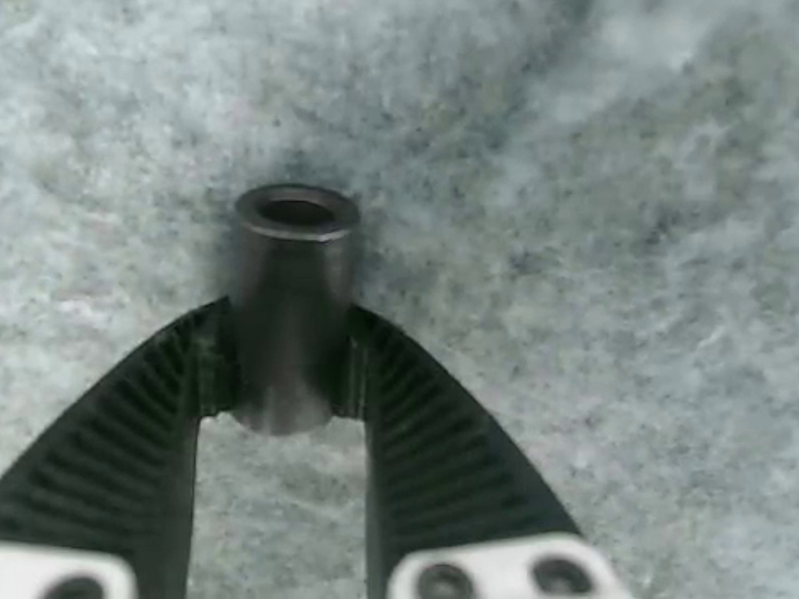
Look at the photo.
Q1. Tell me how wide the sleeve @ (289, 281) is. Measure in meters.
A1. A gripper closing on the sleeve @ (289, 281) needs an opening of about 0.017 meters.

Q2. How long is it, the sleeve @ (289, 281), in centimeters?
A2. Tip to tip, the sleeve @ (289, 281) measures about 3.9 centimeters.

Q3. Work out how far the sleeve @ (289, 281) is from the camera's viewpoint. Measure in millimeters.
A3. From the viewpoint of this photo, the sleeve @ (289, 281) is 101 millimeters away.

